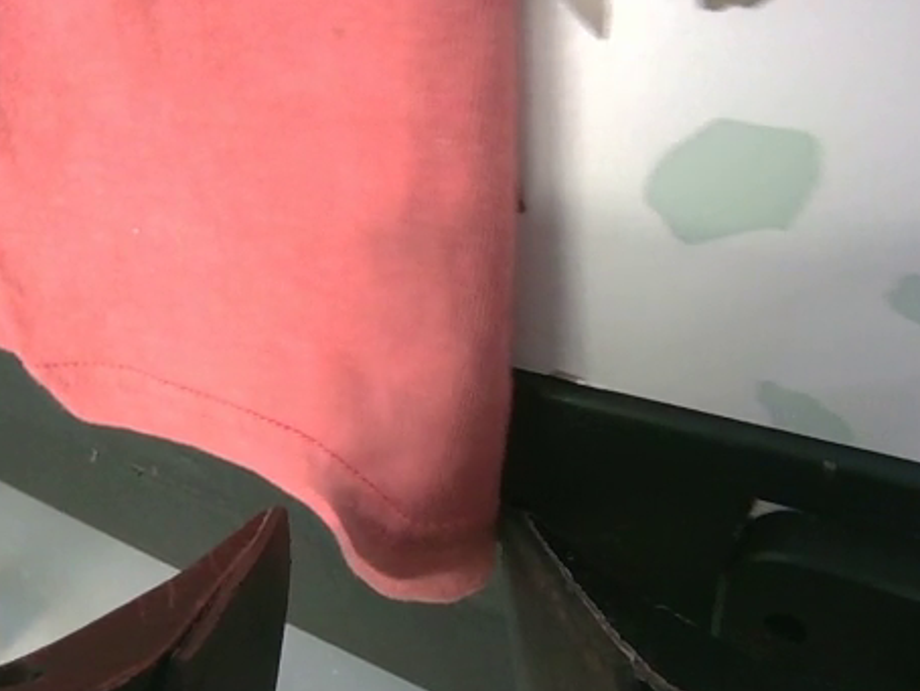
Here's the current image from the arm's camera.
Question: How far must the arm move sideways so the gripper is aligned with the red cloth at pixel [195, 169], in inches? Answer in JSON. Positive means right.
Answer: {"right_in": -1.2}

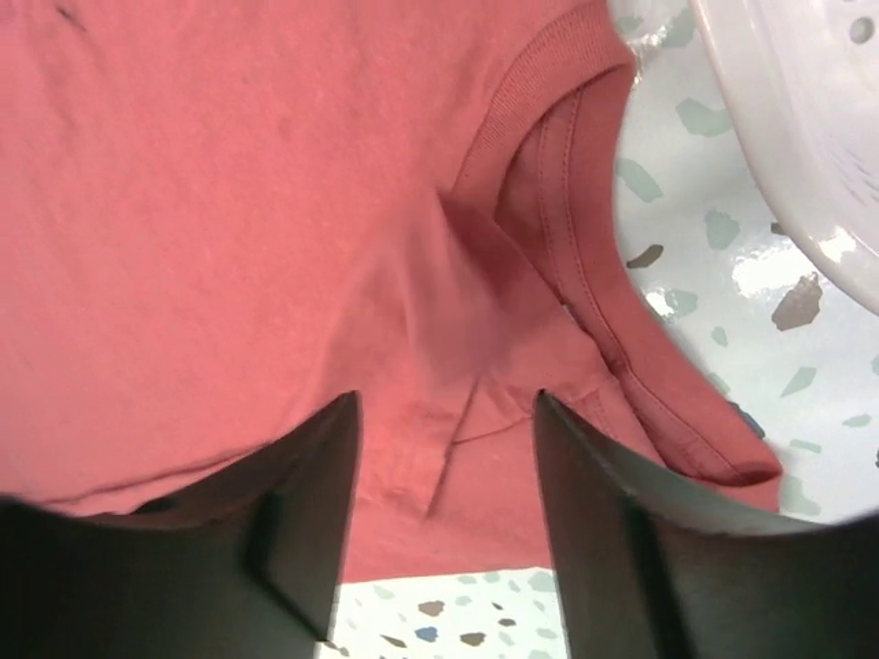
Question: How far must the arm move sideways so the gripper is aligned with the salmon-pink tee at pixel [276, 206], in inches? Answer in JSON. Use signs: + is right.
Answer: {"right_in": -3.0}

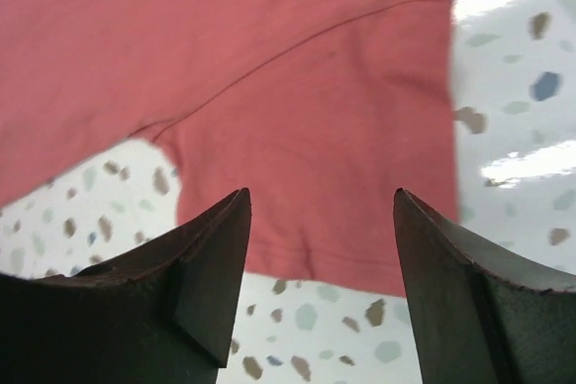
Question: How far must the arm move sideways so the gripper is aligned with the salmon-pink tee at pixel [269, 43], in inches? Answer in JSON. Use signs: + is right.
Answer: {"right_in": -1.3}

